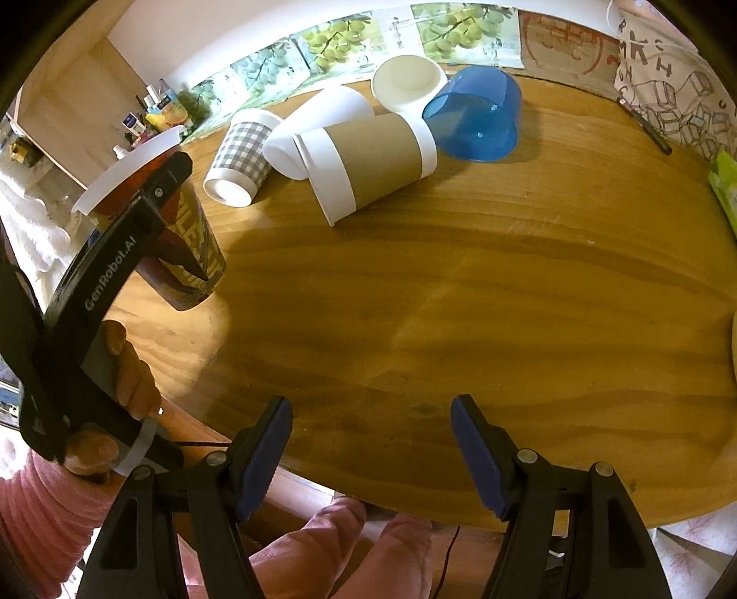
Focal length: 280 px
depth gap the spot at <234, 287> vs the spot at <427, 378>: 62 mm
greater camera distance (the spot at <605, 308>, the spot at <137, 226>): The spot at <605, 308>
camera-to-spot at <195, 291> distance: 167 mm
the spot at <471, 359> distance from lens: 141 mm
